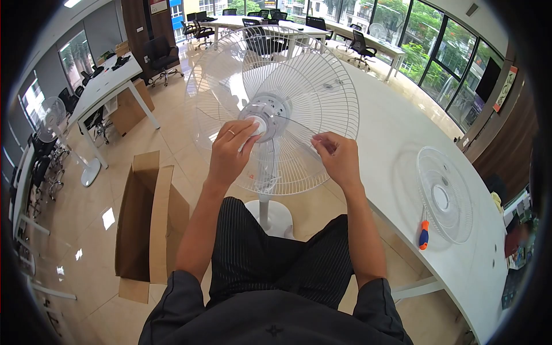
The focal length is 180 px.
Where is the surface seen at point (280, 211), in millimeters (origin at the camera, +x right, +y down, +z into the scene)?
(49, 271, 1235)

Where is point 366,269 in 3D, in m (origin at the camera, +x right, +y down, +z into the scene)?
(0.197, 0.204, 0.298)

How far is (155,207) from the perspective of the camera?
706 mm

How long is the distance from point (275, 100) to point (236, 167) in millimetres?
208

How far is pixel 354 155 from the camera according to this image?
312 mm

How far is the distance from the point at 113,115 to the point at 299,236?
284.9cm

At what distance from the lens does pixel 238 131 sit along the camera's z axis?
310mm

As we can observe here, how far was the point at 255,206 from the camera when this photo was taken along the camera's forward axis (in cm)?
112.6

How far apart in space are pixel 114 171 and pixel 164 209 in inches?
65.01

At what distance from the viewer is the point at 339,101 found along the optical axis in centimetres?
35.6

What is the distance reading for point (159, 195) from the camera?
73.8 centimetres

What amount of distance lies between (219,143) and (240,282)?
42.6cm

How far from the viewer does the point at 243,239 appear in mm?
598

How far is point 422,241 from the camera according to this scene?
1.287 feet

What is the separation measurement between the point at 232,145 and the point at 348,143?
207 mm

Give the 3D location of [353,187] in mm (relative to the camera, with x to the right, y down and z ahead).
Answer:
(150, 26, 310)

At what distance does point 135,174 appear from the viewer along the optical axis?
861 millimetres
